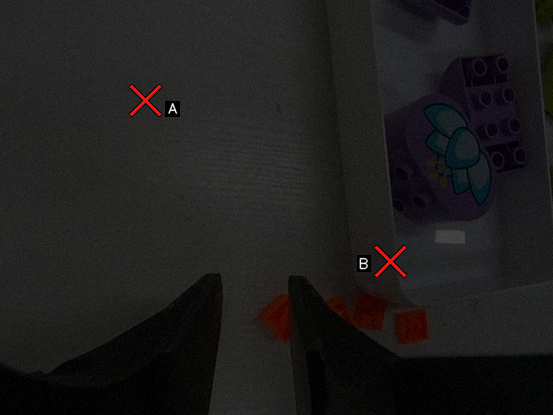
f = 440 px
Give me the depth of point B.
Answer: 0.189m
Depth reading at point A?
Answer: 0.195m
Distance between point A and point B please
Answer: 0.127m
